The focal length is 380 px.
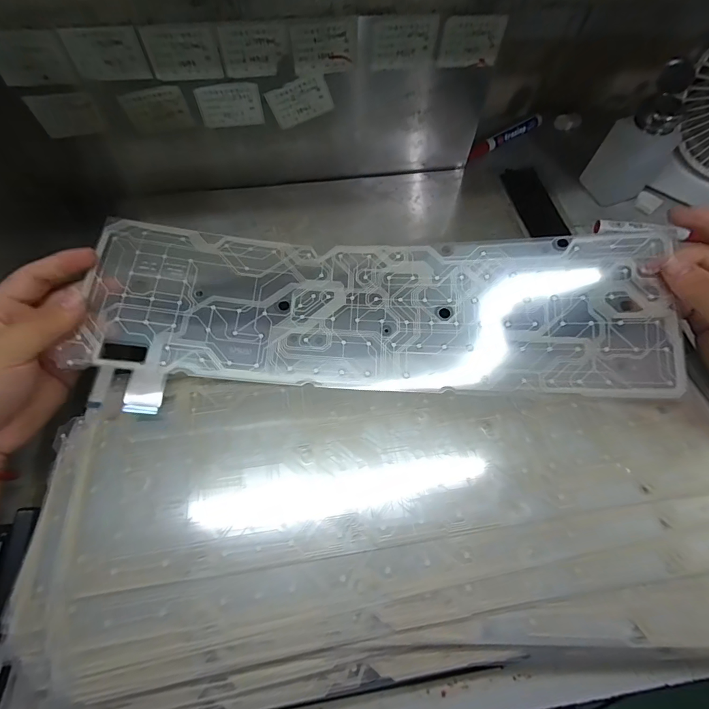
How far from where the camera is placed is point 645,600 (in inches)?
8.65

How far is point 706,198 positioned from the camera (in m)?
0.438

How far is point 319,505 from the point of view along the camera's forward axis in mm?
230

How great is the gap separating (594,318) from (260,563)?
276 millimetres

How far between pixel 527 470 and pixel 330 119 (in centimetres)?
38.4

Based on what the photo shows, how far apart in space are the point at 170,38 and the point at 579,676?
1.870ft

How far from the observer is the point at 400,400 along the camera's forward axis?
0.878 feet

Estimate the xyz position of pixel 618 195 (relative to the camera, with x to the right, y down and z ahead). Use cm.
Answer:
(31.9, -19.2, 45.5)

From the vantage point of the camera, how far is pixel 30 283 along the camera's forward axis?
26.0cm

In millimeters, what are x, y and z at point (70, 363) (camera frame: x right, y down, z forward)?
(-191, 6, 252)

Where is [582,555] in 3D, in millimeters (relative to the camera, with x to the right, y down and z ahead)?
(136, 121, 225)

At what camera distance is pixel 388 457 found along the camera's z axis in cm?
24.7

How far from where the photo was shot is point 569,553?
22.5 cm

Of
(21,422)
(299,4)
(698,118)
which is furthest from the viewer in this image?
(698,118)

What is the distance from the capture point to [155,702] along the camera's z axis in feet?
0.658

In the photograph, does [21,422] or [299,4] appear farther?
[21,422]

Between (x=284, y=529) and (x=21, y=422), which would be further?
(x=21, y=422)

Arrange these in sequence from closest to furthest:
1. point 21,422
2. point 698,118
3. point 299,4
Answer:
point 299,4, point 21,422, point 698,118

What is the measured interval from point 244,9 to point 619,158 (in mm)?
424

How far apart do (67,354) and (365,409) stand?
0.677 feet

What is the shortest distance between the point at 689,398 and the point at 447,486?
7.50 inches

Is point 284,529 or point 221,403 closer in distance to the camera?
point 284,529

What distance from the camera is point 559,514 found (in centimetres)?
23.3
